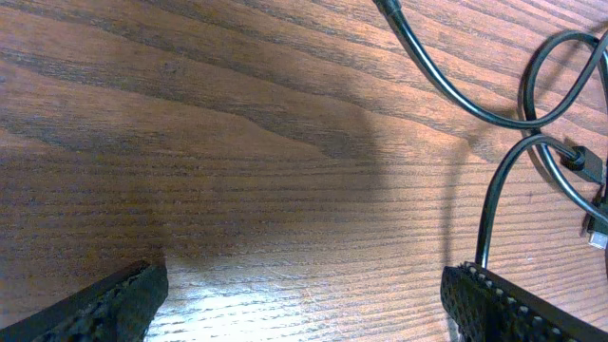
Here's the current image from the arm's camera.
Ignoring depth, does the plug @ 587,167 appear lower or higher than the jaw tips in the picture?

higher

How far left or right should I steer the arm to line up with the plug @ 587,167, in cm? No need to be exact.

16 cm right

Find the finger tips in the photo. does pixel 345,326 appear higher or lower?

lower

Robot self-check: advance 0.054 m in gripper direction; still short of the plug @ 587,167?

yes

